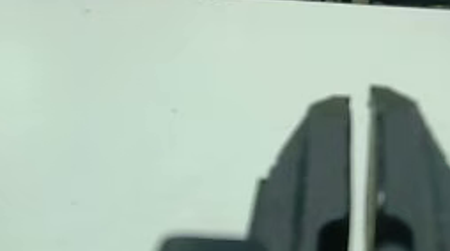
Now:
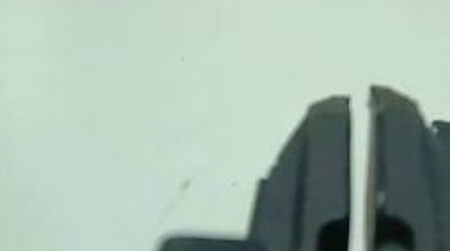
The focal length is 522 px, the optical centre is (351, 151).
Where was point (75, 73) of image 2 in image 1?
[61, 128]
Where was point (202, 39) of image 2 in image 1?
[193, 88]
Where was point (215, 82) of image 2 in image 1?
[206, 135]
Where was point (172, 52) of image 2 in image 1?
[162, 102]
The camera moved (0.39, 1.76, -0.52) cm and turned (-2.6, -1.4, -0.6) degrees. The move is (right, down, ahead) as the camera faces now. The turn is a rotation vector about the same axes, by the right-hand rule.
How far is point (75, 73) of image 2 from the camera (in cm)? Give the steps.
Same point in image 1: (61, 128)
Lens distortion: small
Corrected for the turn = (61, 128) rotated by (2.6, 1.4, 0.6) degrees = (77, 102)
Shift in y = 102 - 73 = 29 px
Pixels from centre = 102 - 151 = -49 px
Depth = (focal length * move down - pixels from centre * move ahead) / shift = (522 * 1.76 - (-49) * (-0.52)) / 29 = (918.72 - 25.48) / 29 = 893.24 / 29 = 30.8 cm
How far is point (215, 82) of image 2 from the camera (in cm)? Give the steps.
Same point in image 1: (206, 135)
Lens distortion: small
Corrected for the turn = (206, 135) rotated by (2.6, 1.4, 0.6) degrees = (220, 110)
Shift in y = 110 - 82 = 28 px
Pixels from centre = 110 - 151 = -41 px
Depth = (focal length * move down - pixels from centre * move ahead) / shift = (522 * 1.76 - (-41) * (-0.52)) / 28 = (918.72 - 21.32) / 28 = 897.4 / 28 = 32.0 cm
